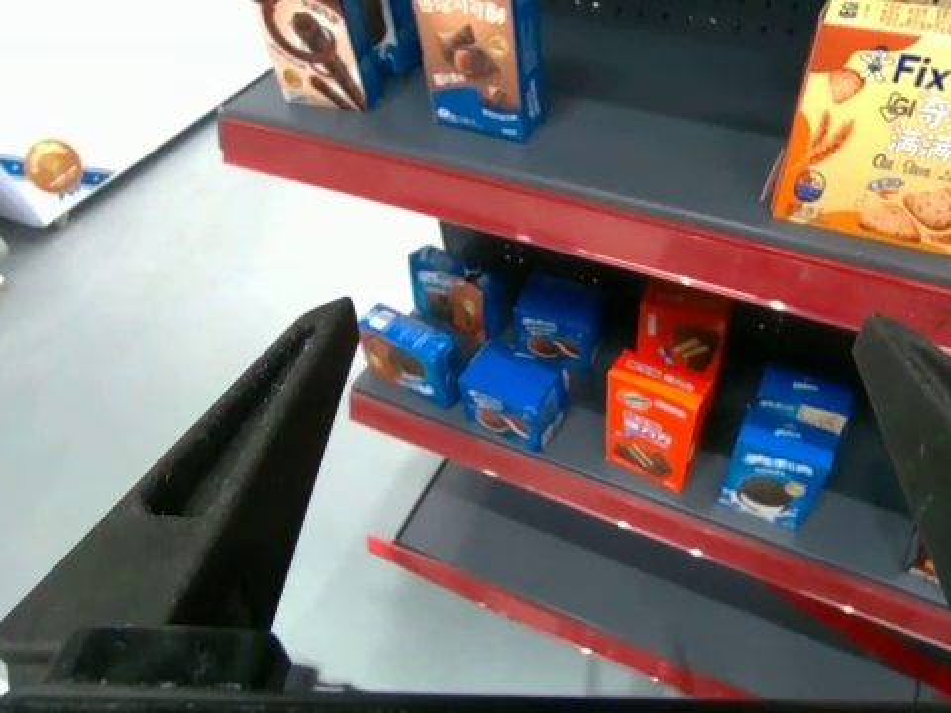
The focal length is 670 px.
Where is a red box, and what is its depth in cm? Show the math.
Location: (684, 315)
Edges: (641, 320), (723, 341)
Span in the image = sqrt((723 - 641)^2 + (341 - 320)^2) = 85 px
True span: about 9.9 cm
Distance from the camera = focal length * true span / span in the image = 670 * 9.9 / 85 = 78.0 cm
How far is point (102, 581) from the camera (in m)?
0.07
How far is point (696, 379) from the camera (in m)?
0.69
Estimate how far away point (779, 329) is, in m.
0.85
